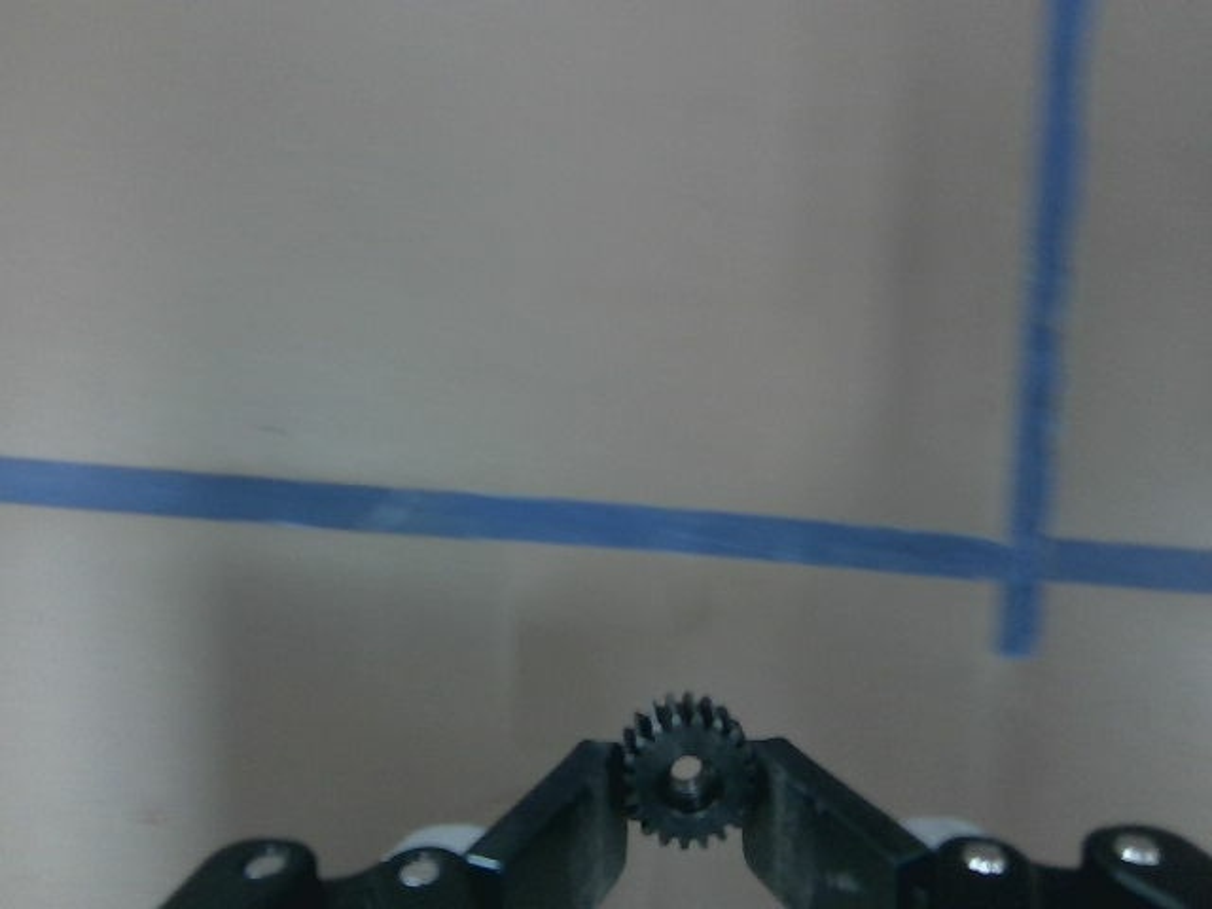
<question>How wide must the gripper open to fit around the smaller black gear in centimetres? Number only.</question>
<answer>2.1</answer>
<question>Please report the distance between the lens and the smaller black gear. Use centimetres. Number only.</question>
<answer>13.7</answer>
